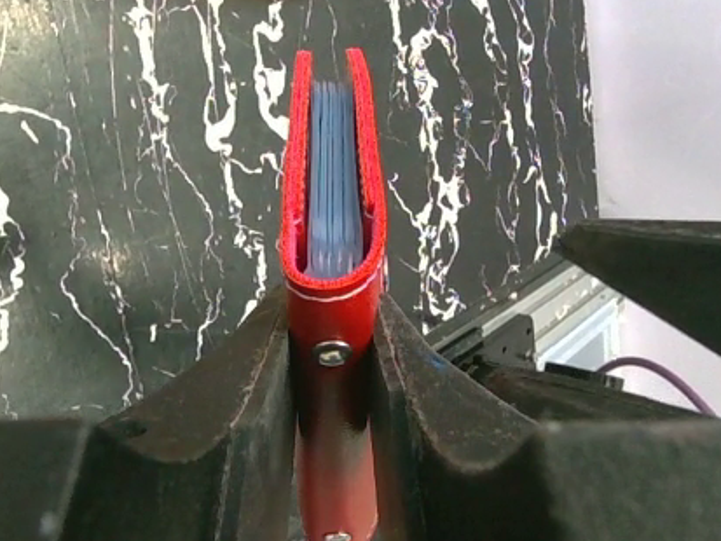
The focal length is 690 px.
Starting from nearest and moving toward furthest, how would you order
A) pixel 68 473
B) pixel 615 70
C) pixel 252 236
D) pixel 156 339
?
pixel 68 473 → pixel 156 339 → pixel 252 236 → pixel 615 70

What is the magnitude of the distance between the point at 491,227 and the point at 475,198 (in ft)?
0.115

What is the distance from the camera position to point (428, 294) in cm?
50.9

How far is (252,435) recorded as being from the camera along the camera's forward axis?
2.90 inches

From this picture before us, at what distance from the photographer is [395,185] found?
0.468m

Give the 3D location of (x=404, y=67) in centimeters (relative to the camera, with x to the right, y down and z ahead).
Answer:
(3.0, -14.0, 46.2)

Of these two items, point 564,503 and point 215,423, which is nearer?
point 564,503

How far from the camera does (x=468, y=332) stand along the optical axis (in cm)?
55.4

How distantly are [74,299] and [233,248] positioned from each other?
0.302 feet

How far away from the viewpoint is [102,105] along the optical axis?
0.310 m

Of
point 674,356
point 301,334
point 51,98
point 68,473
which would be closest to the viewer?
point 68,473

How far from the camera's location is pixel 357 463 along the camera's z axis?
5.62 inches

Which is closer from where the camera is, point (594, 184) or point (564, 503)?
point (564, 503)

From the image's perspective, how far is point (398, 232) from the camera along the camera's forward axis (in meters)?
0.477

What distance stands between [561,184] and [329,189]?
560mm

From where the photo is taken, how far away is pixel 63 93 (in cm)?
29.6

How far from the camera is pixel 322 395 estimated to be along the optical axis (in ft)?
0.397

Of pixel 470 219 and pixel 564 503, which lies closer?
pixel 564 503

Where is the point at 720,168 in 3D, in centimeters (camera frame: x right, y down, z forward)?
(33.1, -9.4, 63.1)

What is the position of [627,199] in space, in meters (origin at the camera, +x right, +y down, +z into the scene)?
(0.271, -0.072, 0.698)

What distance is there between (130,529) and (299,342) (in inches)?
3.00

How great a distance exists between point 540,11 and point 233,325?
0.396 m

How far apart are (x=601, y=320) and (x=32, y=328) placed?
0.595m
